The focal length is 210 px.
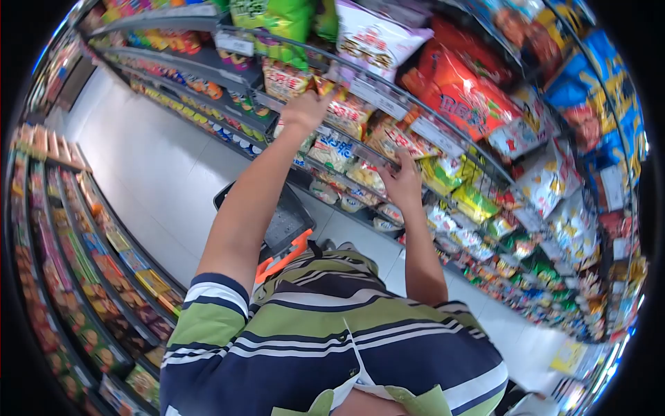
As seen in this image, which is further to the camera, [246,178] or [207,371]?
[246,178]

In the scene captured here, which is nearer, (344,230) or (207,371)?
(207,371)

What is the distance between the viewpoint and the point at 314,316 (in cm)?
26.5

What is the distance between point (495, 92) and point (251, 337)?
1.505ft

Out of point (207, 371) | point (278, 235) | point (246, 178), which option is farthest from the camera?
point (278, 235)

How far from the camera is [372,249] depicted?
5.942 ft

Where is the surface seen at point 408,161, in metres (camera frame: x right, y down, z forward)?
(0.177, -0.110, 0.463)

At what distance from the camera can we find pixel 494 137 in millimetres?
339

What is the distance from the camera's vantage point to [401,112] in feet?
1.018

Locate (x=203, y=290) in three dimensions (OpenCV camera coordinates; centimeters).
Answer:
(-14.8, 9.3, 20.2)

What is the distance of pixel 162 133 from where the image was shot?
1539mm

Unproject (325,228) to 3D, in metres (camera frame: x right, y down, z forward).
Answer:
(-0.043, 0.136, 1.551)

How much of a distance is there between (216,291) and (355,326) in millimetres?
175

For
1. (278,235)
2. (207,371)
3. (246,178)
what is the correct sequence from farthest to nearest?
1. (278,235)
2. (246,178)
3. (207,371)

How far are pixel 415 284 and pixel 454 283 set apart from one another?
5.246 ft

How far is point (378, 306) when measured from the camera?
0.285 m

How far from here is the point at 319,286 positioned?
1.236 ft

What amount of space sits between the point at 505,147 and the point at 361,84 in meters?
0.342

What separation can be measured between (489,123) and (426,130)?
113 millimetres

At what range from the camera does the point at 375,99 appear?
31.4 cm

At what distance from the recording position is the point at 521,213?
12.99 inches

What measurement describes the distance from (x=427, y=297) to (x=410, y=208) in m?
0.205
